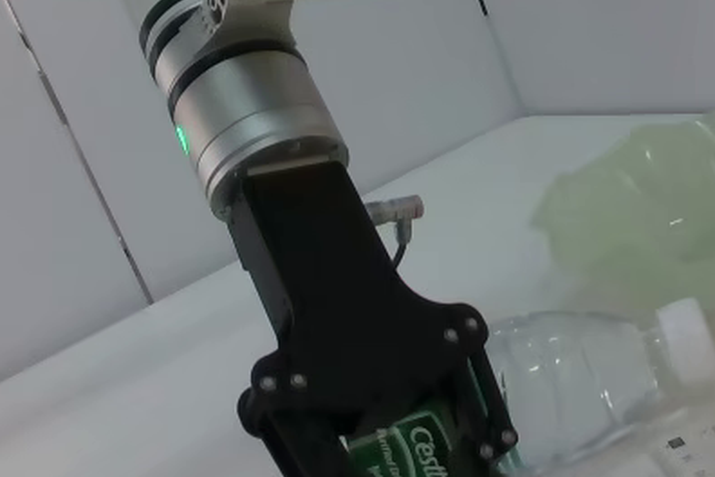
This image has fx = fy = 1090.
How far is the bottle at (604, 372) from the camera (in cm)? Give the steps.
Physical span ≈ 5.1 cm
Edge pixels: (599, 315), (611, 443)
Span in pixels = √((611 - 599)² + (443 - 315)²) = 129 px
Distance = focal length × physical span / span in pixels = 1090 × 5.1 / 129 = 43.1 cm
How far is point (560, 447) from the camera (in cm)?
43.2
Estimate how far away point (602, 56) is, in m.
0.951
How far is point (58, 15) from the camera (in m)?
0.940
